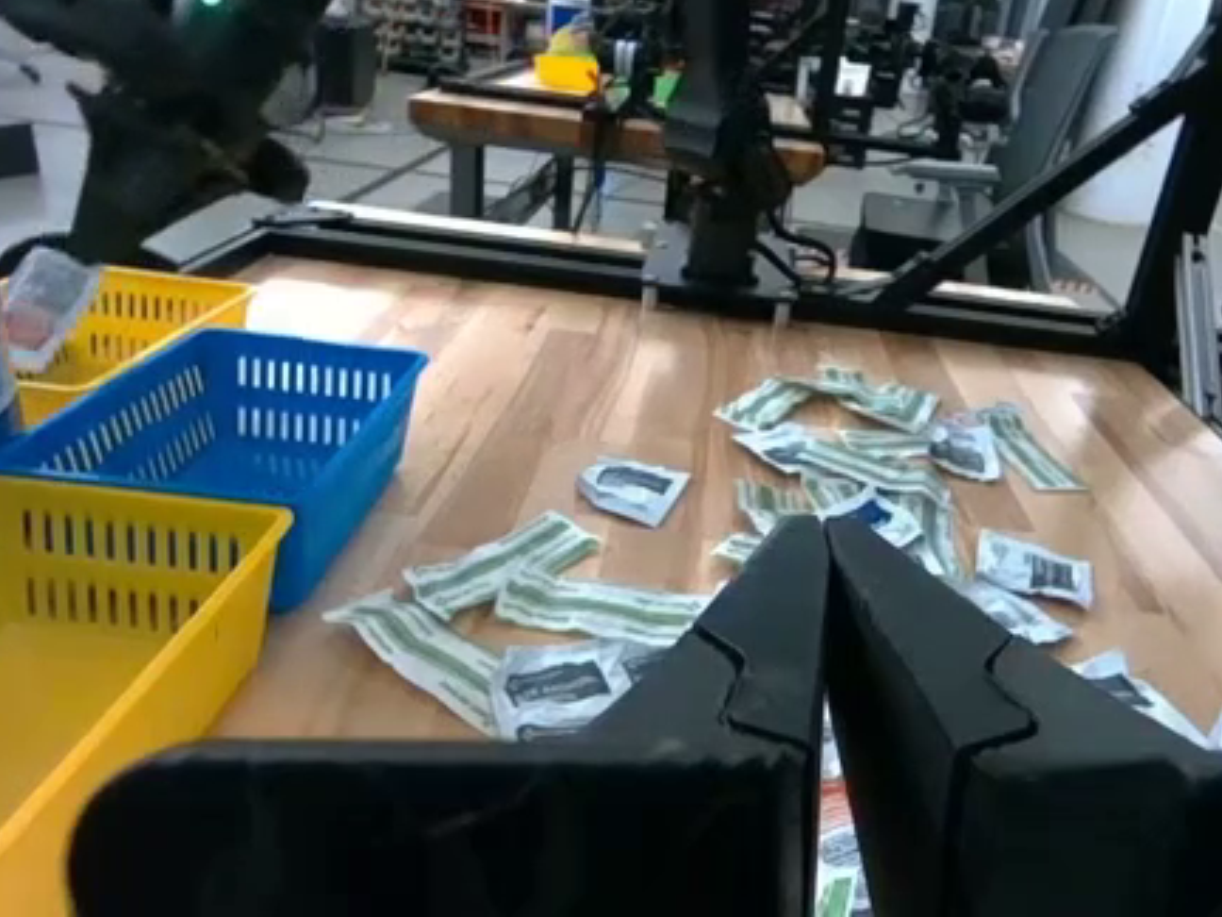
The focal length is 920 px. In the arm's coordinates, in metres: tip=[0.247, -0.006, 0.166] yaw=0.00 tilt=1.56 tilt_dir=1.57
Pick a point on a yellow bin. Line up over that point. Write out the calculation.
Yellow bin: at (49, 607)
Spot straight below the gripper: below the picture
Offset right in the picture ≈ -0.236 m
Offset up in the picture ≈ 0.180 m
Picture right, in the arm's axes = (cos(yaw), sin(yaw)) = (cos(0.00), sin(0.00)) = (1.000, 0.000)
Picture up, in the arm's axes = (-sin(yaw), cos(yaw)) = (0.000, 1.000)
Move = offset right · picture right + offset up · picture up = -0.236 · (1.000, 0.000) + 0.180 · (0.000, 1.000) = (-0.236, 0.180) m
Target = tip + move = (0.247, -0.006) + (-0.236, 0.180) = (0.011, 0.174) m
Length of the move = √((-0.236)² + 0.180²) = 0.297 m
Already lined up (within 0.02 m)? 0.297 ≥ 0.02, so no
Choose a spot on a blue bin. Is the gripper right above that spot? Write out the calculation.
Blue bin: at (258, 420)
Spot straight below the gripper: below the picture
Offset right in the picture ≈ -0.234 m
Offset up in the picture ≈ 0.329 m
Picture right, in the arm's axes = (cos(yaw), sin(yaw)) = (cos(0.00), sin(0.00)) = (1.000, 0.000)
Picture up, in the arm's axes = (-sin(yaw), cos(yaw)) = (0.000, 1.000)
Move = offset right · picture right + offset up · picture up = -0.234 · (1.000, 0.000) + 0.329 · (0.000, 1.000) = (-0.234, 0.329) m
Target = tip + move = (0.247, -0.006) + (-0.234, 0.329) = (0.013, 0.323) m
Length of the move = √((-0.234)² + 0.329²) = 0.404 m
Lined up (within 0.02 m)? 0.404 ≥ 0.02, so no
